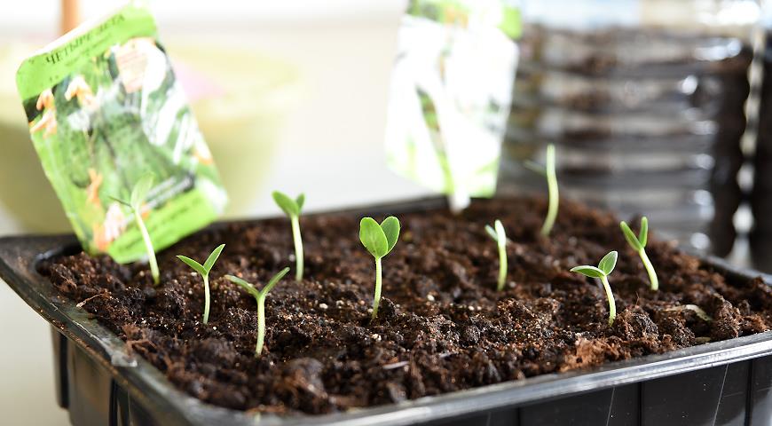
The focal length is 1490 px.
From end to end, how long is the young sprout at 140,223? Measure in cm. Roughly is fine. 5
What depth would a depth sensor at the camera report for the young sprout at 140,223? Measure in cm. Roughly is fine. 75
